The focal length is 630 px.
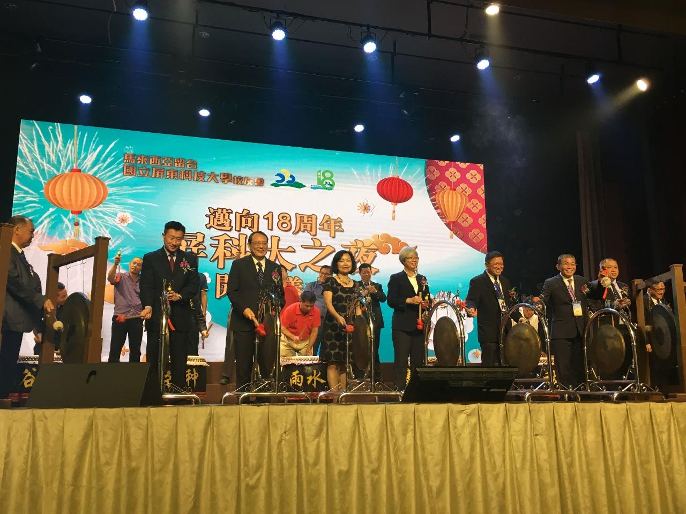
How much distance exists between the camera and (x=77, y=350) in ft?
12.7

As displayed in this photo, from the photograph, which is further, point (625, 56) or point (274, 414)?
point (625, 56)

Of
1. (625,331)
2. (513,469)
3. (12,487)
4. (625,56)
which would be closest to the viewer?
(12,487)

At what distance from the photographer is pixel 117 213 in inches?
285

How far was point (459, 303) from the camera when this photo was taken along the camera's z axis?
4.83 metres

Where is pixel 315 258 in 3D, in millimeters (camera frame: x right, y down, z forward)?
(-337, 23, 7762)

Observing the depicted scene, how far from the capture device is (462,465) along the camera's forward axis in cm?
309

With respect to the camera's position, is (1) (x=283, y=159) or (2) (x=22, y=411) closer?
(2) (x=22, y=411)

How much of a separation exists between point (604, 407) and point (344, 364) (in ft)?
8.54

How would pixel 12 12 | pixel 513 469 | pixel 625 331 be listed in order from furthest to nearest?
pixel 12 12, pixel 625 331, pixel 513 469

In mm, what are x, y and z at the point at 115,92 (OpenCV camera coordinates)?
(-2728, -1976, 7613)

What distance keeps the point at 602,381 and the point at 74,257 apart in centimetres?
365

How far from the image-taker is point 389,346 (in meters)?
7.82

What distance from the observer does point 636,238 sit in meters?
8.78

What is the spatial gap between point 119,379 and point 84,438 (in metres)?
0.32

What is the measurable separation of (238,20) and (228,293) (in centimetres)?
423

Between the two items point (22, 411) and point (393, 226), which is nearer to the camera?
point (22, 411)

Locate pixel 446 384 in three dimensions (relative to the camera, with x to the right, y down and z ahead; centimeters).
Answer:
(53, 65, 322)

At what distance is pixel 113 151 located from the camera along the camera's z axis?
740cm

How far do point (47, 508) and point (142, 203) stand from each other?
512cm

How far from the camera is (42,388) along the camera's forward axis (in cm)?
302

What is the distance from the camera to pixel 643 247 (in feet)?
28.5

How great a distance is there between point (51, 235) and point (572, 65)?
6976 millimetres
